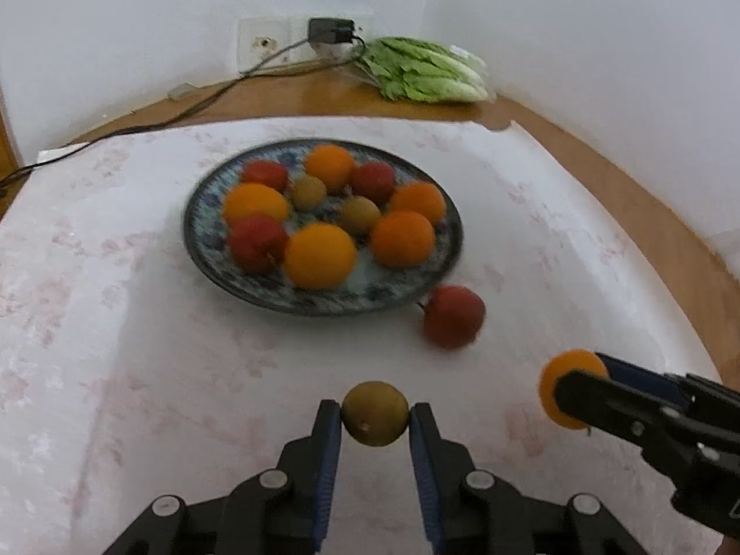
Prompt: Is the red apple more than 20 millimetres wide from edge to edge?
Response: yes

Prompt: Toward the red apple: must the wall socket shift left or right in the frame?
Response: right

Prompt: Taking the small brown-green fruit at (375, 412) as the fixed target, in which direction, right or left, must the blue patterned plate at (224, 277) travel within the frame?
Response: right

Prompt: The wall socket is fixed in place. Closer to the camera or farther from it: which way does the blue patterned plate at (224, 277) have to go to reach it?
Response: farther

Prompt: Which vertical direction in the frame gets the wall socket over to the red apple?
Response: down

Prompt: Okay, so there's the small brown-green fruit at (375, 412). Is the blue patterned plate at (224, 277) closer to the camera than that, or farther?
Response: farther

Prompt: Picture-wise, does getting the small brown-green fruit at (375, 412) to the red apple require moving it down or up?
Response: up

